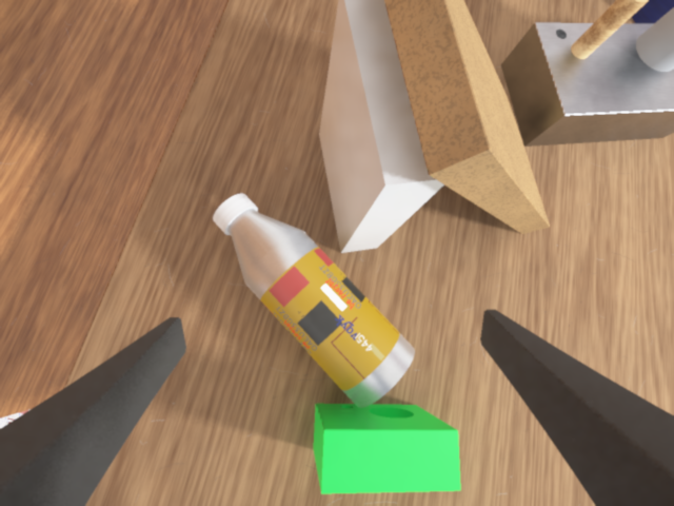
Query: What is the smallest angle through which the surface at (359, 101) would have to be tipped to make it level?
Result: 90°
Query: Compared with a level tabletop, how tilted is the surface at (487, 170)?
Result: 90°
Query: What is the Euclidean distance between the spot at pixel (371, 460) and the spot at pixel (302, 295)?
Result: 10 centimeters
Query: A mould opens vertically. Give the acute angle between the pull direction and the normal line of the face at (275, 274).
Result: 22°
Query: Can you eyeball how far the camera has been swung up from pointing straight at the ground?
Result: 15°
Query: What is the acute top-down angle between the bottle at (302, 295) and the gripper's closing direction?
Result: 48°
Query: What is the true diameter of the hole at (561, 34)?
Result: 1 centimeter
